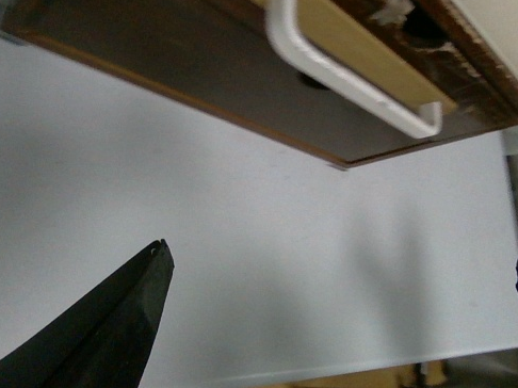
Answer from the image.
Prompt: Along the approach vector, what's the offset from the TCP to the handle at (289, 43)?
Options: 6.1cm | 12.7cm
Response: 12.7cm

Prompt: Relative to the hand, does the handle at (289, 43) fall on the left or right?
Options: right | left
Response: left

